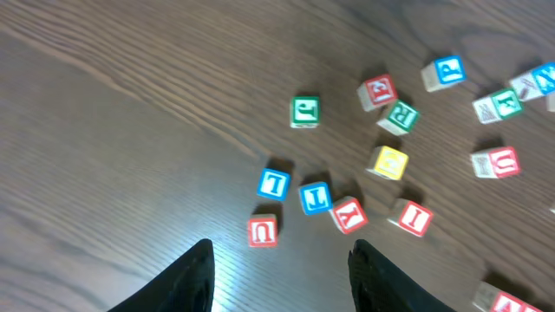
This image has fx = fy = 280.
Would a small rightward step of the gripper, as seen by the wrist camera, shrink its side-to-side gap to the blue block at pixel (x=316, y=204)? Yes
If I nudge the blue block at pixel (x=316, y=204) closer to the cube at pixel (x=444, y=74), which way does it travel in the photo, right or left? Right
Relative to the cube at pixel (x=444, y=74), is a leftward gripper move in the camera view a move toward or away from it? Away from
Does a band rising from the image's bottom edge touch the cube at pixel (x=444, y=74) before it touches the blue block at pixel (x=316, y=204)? No
